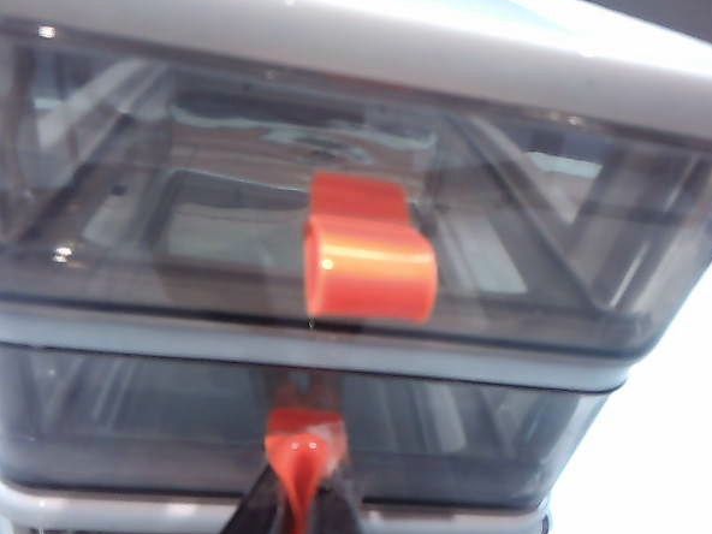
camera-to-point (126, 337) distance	8.8 cm
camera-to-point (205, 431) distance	10.0 cm
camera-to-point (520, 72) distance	7.6 cm
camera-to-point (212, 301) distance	8.6 cm
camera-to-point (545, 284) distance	9.5 cm
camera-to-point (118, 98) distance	7.2 cm
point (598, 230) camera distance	9.0 cm
